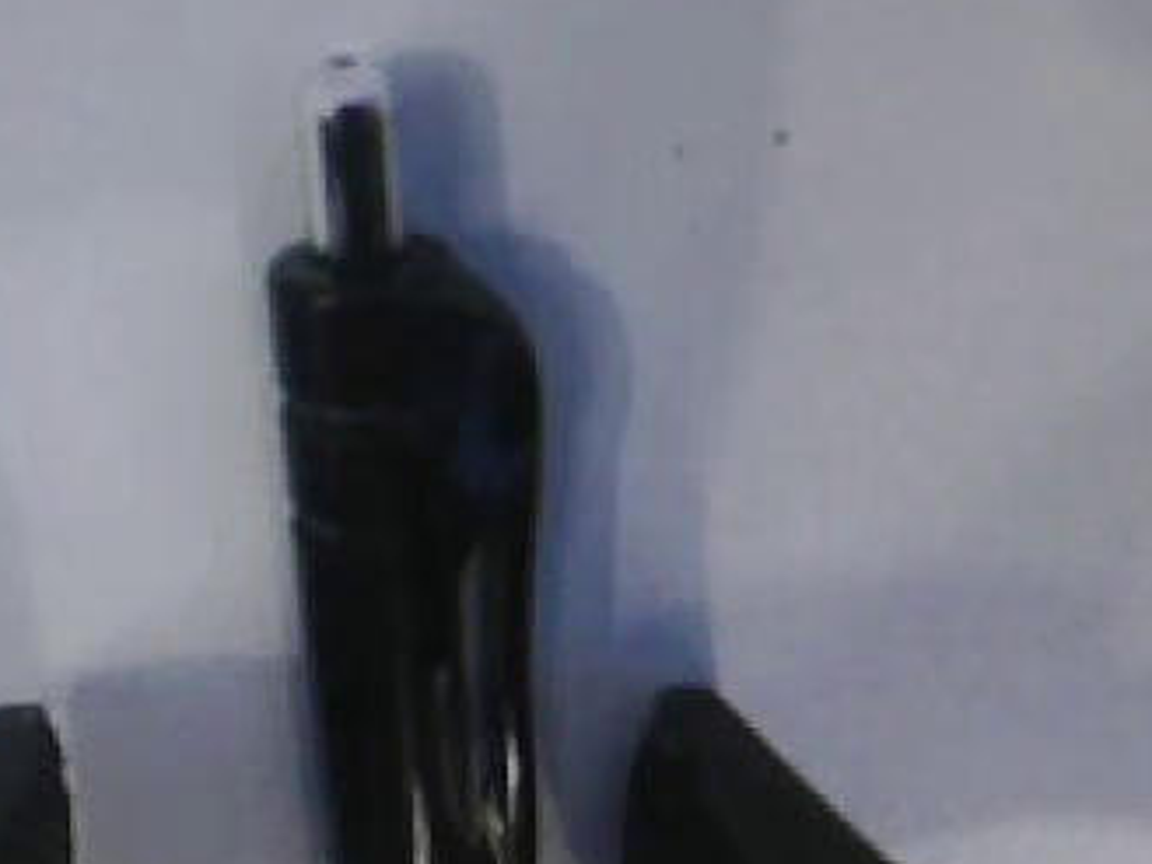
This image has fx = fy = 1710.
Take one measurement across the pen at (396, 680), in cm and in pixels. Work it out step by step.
Real span ≈ 1.4 cm
Edge pixels: (311, 689), (527, 668)
Span in the image = √((527 − 311)² + (689 − 668)²) = 217 px
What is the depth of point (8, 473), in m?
0.11
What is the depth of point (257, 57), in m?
0.10
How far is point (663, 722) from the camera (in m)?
0.11
